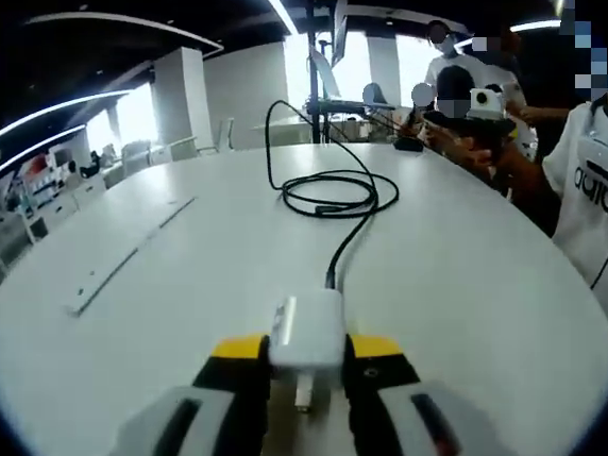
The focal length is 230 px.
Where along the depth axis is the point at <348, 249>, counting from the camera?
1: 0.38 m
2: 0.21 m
2

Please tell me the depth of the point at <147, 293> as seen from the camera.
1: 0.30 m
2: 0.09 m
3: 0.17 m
3

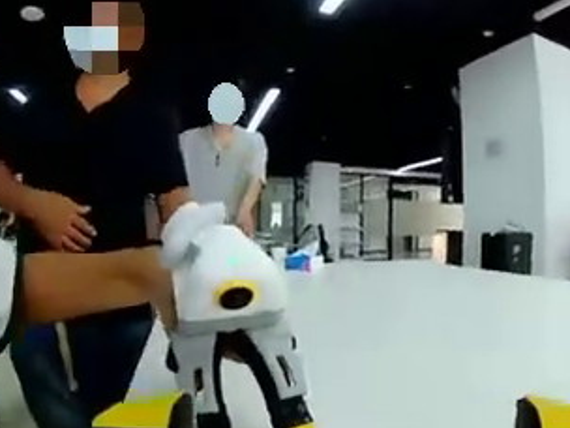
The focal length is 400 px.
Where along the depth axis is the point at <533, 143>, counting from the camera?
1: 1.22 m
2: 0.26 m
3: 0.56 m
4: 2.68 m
4

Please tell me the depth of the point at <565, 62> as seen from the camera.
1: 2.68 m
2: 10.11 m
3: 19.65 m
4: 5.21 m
1

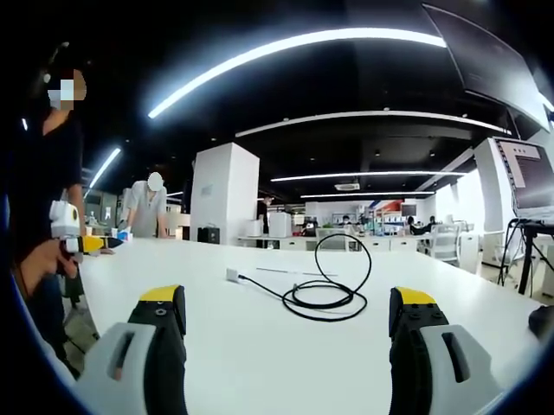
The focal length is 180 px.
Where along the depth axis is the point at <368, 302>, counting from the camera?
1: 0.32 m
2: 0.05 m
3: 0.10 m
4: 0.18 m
1

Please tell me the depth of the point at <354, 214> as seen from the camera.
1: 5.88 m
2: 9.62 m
1

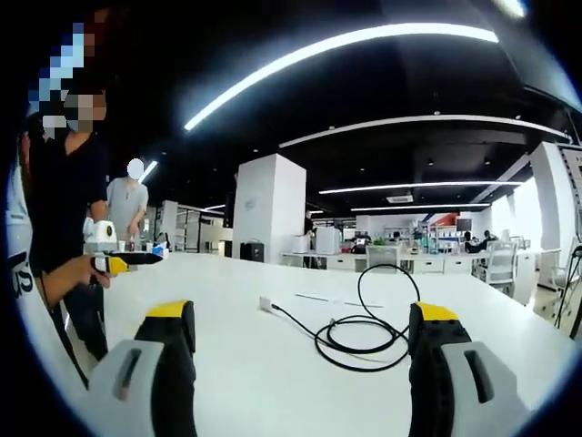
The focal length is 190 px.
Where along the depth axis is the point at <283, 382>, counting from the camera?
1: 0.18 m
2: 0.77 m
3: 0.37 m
1

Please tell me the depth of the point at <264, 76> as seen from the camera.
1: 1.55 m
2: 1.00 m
1

